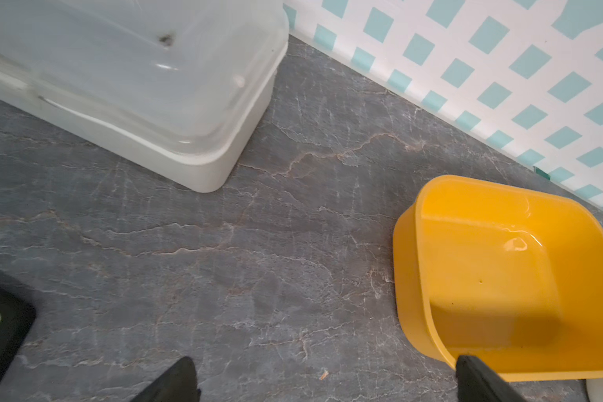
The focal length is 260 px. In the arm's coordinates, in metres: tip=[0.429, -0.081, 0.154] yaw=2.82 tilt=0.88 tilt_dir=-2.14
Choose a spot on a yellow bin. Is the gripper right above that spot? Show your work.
Yellow bin: pixel (512, 293)
Where the gripper would land: (274, 352)
Gap right in the image ≈ 0.277 m
Gap up in the image ≈ 0.055 m
Image right, in the arm's axes = (cos(yaw), sin(yaw)) = (cos(2.82), sin(2.82)) = (-0.949, 0.316)
Image up, in the arm's axes = (-sin(yaw), cos(yaw)) = (-0.316, -0.949)
Move = gap right · image right + gap up · image up = 0.277 · (-0.949, 0.316) + 0.055 · (-0.316, -0.949) = (-0.280, 0.035) m
Goal = tip + move = (0.429, -0.081) + (-0.280, 0.035) = (0.149, -0.046) m
Distance to move = √((-0.280)² + 0.035²) = 0.282 m
Lined up (within 0.02 m)? 0.282 ≥ 0.02, so no
